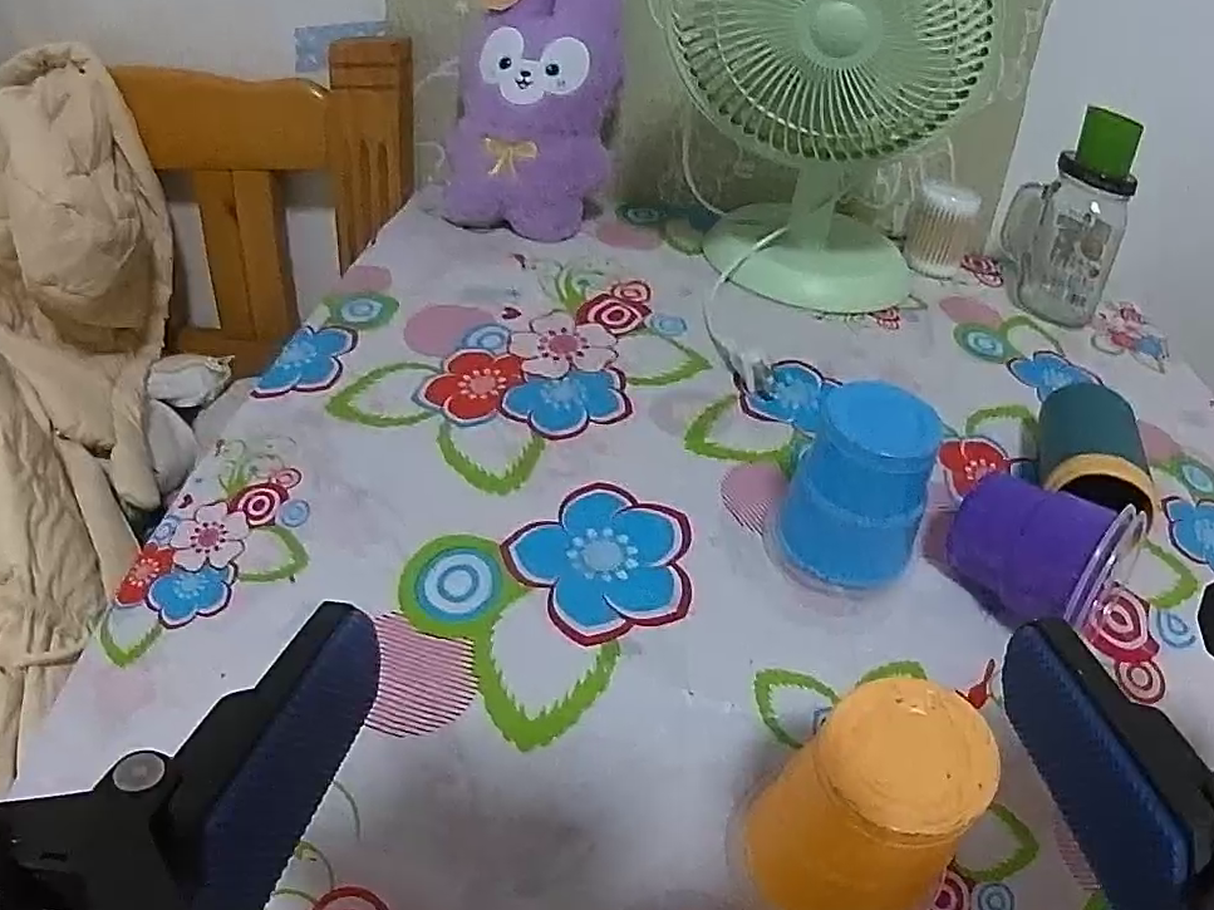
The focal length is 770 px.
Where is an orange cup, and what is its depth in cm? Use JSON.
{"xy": [854, 836], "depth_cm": 17.8}
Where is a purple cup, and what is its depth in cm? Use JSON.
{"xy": [1036, 554], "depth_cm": 30.6}
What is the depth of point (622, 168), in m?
0.693
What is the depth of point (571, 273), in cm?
57.1
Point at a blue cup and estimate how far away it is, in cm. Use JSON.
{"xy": [854, 502], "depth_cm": 31.7}
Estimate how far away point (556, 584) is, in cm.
32.7
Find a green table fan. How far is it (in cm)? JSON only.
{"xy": [840, 4], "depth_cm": 41.0}
